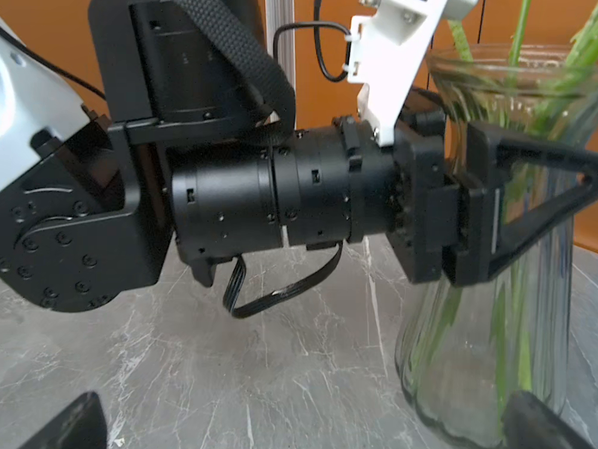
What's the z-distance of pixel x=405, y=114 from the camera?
7.4 in
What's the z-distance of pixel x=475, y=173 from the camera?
6.5 in
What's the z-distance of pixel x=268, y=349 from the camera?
14.7 in
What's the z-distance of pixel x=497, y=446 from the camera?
11.5 in
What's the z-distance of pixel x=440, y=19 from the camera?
6.5 in
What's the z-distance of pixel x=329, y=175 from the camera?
7.1 in
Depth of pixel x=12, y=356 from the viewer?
14.6 in
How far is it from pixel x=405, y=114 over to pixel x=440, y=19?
1.6 in
